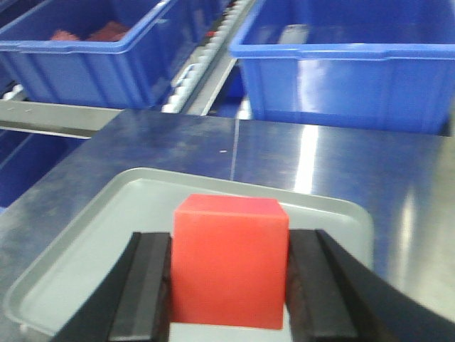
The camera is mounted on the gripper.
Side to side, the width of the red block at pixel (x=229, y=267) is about 35 mm.
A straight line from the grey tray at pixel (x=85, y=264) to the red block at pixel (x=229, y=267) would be 348 mm long.
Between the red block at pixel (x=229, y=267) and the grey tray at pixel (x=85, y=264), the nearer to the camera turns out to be the red block.
